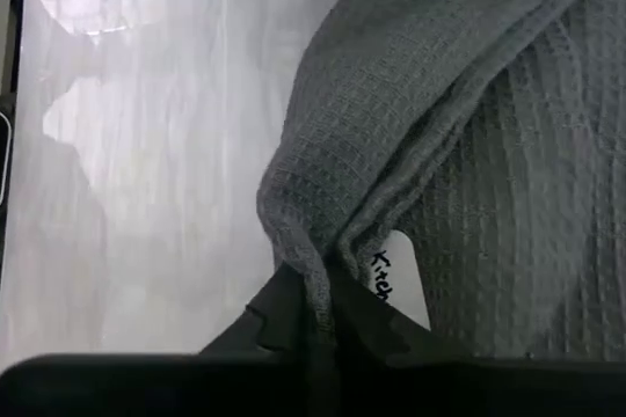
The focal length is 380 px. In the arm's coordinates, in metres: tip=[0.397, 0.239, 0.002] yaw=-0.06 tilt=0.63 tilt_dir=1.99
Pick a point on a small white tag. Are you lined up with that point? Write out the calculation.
Small white tag: pixel (397, 272)
Spot straight below the gripper: (312, 274)
Offset right in the picture ≈ 0.023 m
Offset up in the picture ≈ 0.000 m
Picture right, in the arm's axes = (cos(yaw), sin(yaw)) = (cos(-0.06), sin(-0.06)) = (0.998, -0.060)
Picture up, in the arm's axes = (-sin(yaw), cos(yaw)) = (0.060, 0.998)
Move = offset right * picture right + offset up * picture up = 0.023 * (0.998, -0.060) + 0.000 * (0.060, 0.998) = (0.023, -0.001) m
Goal = tip + move = (0.397, 0.239) + (0.023, -0.001) = (0.420, 0.238) m
Distance to move = sqrt(0.023^2 + (-0.001)^2) = 0.023 m
Lined up (within 0.02 m)? 0.023 >= 0.02, so no
